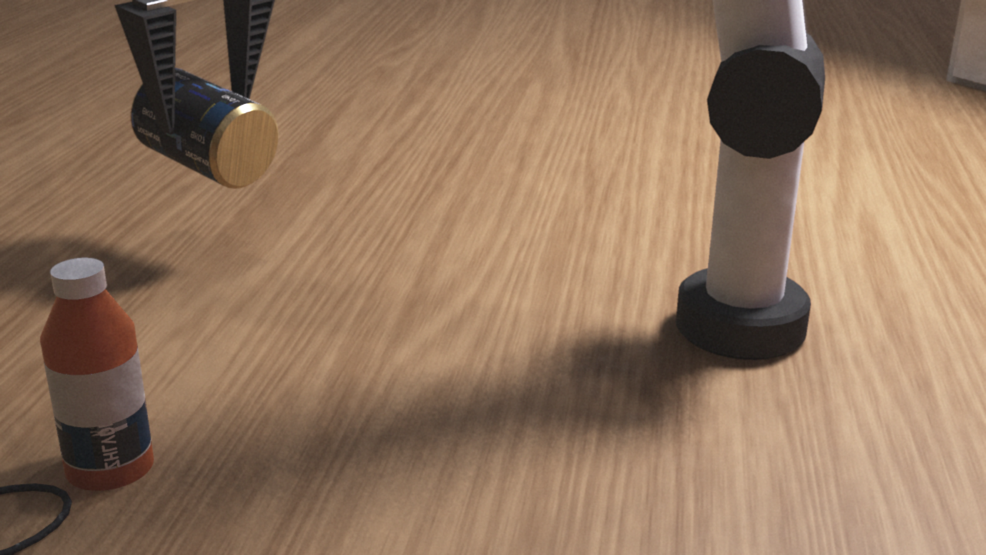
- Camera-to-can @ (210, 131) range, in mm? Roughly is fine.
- 917mm
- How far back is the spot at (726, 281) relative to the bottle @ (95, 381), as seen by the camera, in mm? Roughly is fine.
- 186mm
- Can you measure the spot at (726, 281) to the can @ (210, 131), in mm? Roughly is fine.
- 424mm
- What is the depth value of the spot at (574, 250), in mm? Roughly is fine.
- 1046mm
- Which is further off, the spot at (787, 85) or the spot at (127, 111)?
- the spot at (127, 111)
